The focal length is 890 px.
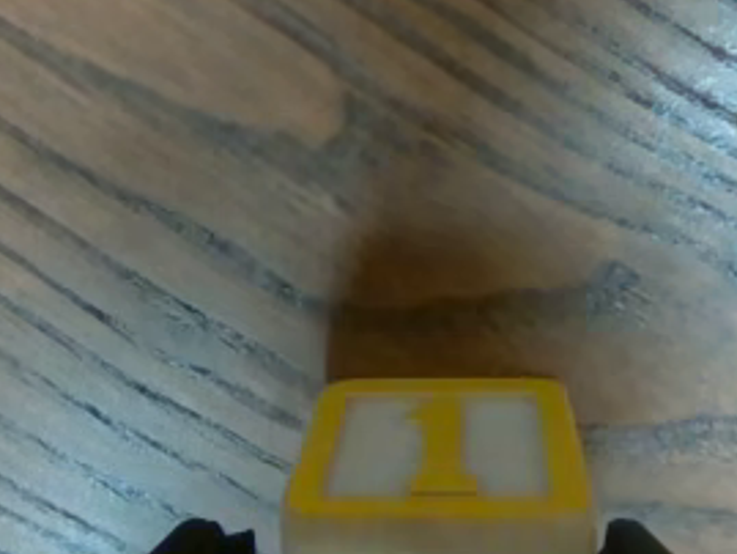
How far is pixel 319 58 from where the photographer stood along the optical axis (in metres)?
0.101

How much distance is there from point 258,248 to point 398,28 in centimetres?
3.1

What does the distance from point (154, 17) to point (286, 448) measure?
5.6cm

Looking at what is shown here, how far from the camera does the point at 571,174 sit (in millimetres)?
102

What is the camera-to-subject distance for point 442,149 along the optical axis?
0.337 ft

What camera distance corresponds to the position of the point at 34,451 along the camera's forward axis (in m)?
0.122

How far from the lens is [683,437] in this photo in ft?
0.362

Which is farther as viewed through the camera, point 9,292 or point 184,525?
point 9,292

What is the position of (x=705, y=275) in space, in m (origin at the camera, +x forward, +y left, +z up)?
(0.104, -0.040, 0.000)

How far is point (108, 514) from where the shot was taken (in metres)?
0.124

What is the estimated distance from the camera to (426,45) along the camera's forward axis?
0.099 metres

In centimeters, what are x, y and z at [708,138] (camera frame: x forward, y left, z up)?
(9.9, -3.8, 1.6)

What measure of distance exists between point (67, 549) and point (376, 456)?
6.0 cm

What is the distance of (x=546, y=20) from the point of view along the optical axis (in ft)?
0.318

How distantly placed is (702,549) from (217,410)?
65 millimetres

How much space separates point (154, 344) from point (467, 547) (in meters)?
0.052

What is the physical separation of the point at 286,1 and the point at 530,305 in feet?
0.149

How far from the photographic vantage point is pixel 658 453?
0.111m

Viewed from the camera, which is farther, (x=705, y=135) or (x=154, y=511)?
(x=154, y=511)

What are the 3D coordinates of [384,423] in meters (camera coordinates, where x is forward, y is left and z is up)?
(0.096, -0.002, -0.016)
